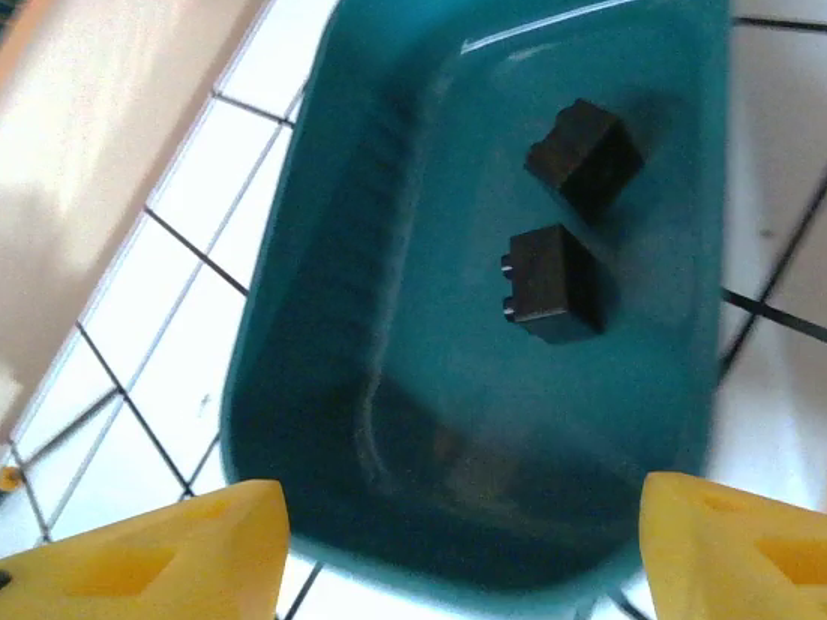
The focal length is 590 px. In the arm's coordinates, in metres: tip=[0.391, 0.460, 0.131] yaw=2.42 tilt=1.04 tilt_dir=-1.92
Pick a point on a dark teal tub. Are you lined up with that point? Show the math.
Dark teal tub: at (419, 374)
Where the gripper would land if lowered vertically: (658, 545)
Offset right in the image ~ -0.085 m
Offset up in the image ~ 0.069 m
Image right, in the arm's axes = (cos(yaw), sin(yaw)) = (cos(2.42), sin(2.42)) = (-0.751, 0.661)
Image up, in the arm's axes = (-sin(yaw), cos(yaw)) = (-0.661, -0.751)
Move = offset right * image right + offset up * image up = -0.085 * (-0.751, 0.661) + 0.069 * (-0.661, -0.751) = (0.018, -0.108) m
New position = tip + move = (0.391, 0.460) + (0.018, -0.108) = (0.409, 0.352) m
Distance to move = sqrt(0.018**2 + (-0.108)**2) = 0.109 m
Lined up (within 0.02 m)? 0.109 >= 0.02, so no
